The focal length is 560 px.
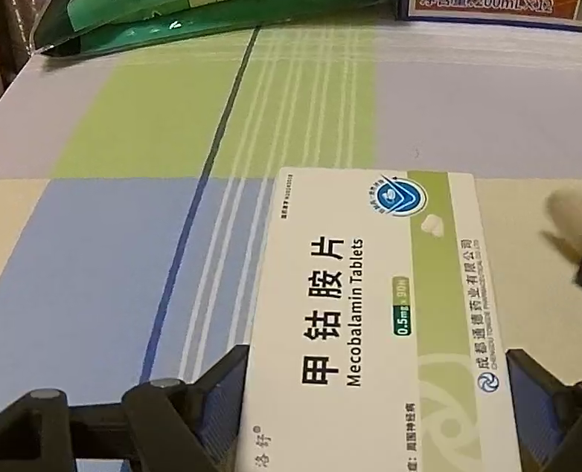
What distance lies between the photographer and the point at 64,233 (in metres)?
0.214

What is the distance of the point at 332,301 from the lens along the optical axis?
0.148 m

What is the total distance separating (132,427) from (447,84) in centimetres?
24.0

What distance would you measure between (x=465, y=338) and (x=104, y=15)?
0.872ft

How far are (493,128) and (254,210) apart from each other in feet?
0.392

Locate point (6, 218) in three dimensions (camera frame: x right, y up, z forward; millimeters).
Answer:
(-126, 7, 222)

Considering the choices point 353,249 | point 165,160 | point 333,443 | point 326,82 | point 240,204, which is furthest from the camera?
point 326,82

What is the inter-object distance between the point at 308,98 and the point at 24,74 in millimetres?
179

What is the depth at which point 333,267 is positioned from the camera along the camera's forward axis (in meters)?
0.155

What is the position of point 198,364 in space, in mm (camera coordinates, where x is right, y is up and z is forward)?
(-30, -41, 174)

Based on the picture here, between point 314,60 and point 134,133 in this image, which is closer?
point 134,133

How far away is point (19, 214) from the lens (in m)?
0.223

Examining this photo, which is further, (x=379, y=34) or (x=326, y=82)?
(x=379, y=34)

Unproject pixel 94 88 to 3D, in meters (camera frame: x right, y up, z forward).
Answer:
(-0.109, 0.079, 0.283)

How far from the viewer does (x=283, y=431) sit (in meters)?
0.125

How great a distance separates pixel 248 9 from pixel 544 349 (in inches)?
9.82

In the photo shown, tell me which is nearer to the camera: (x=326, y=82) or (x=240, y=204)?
(x=240, y=204)

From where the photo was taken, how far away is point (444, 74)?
0.277 metres

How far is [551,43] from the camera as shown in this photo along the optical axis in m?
0.300

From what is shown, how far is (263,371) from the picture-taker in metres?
0.137

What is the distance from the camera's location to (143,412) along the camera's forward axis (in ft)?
0.303

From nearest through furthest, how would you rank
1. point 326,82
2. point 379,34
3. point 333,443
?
1. point 333,443
2. point 326,82
3. point 379,34
